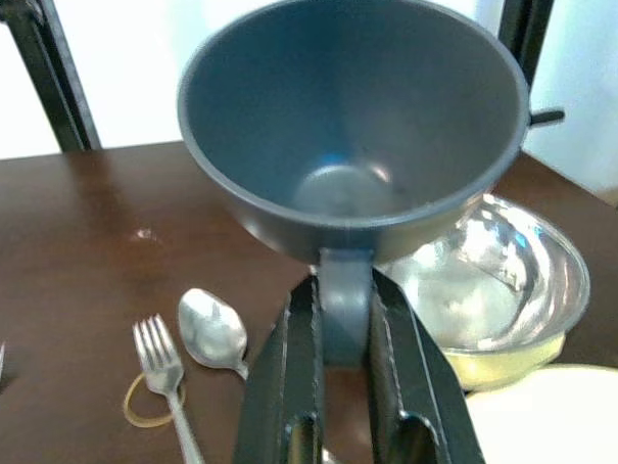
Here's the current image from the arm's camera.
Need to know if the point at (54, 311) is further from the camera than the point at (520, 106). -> Yes
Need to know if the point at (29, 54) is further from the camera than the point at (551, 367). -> Yes
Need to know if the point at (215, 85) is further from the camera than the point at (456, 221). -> Yes
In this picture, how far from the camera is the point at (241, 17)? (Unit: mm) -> 124
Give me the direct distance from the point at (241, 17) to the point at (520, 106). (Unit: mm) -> 82
